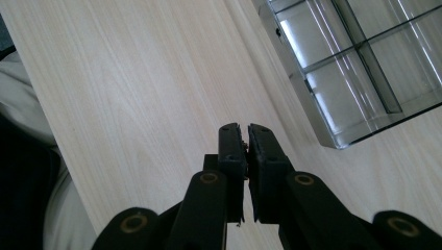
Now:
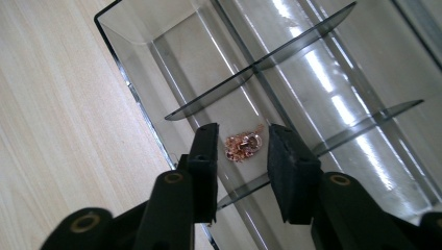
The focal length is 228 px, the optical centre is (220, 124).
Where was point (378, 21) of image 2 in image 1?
out of view
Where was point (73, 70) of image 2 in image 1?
out of view
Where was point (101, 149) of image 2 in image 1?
[187, 39]
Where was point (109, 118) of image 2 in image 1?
[197, 14]
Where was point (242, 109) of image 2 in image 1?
[307, 16]
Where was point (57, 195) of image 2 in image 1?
[144, 74]
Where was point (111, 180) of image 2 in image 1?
[194, 64]
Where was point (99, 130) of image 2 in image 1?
[187, 24]
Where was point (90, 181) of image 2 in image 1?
[175, 64]
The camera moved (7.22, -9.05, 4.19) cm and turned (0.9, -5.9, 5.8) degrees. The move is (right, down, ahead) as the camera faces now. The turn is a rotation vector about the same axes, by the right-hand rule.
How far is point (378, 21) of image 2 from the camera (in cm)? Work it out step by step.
In image 1: out of view, so can't triangulate
Depth ≈ 13.5 cm
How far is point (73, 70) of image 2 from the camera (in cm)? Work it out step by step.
In image 1: out of view, so can't triangulate
Depth ≈ 17.3 cm
